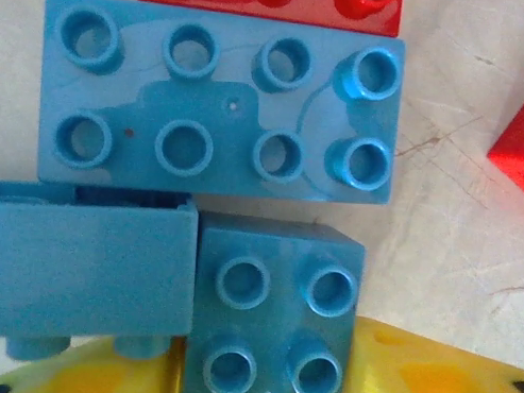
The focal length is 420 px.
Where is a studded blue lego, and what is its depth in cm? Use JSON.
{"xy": [35, 266], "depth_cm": 5.8}
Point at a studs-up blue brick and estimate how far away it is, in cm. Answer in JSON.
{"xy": [166, 97], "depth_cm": 7.0}
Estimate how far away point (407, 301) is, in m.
0.104
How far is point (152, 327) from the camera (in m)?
0.061
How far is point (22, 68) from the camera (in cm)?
8.3
